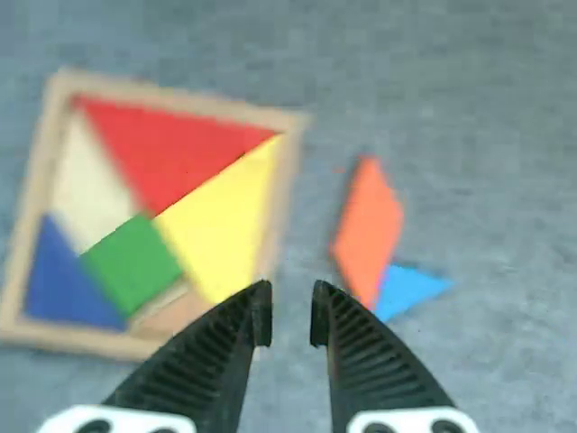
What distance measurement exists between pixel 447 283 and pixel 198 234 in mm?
125

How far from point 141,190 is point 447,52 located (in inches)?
6.51

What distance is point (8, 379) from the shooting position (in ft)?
0.640

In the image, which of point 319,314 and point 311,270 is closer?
point 319,314

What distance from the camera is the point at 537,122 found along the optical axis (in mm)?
209

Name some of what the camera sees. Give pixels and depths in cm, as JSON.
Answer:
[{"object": "red triangle", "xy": [170, 149], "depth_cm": 19.1}, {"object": "light blue triangle", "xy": [411, 287], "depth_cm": 19.6}, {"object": "orange parallelogram", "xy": [370, 226], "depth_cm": 19.6}, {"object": "yellow triangle", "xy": [226, 230], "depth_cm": 19.2}, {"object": "green square", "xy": [133, 262], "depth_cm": 18.9}]

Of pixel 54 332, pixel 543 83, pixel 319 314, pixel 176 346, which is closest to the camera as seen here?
pixel 176 346

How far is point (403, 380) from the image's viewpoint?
8.6 cm

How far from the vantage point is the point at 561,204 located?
0.687 ft

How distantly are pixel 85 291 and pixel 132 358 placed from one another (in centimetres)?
4.0

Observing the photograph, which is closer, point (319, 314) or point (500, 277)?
point (319, 314)

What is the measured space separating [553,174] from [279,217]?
142mm

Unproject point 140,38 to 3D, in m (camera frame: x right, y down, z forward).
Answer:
(-0.078, -0.087, 0.200)

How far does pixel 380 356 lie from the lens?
0.303 ft

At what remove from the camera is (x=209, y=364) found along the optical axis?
0.089 m

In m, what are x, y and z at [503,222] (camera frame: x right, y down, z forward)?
(0.104, 0.003, 0.208)

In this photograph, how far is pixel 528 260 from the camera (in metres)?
0.208

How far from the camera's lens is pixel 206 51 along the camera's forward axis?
20.1 centimetres
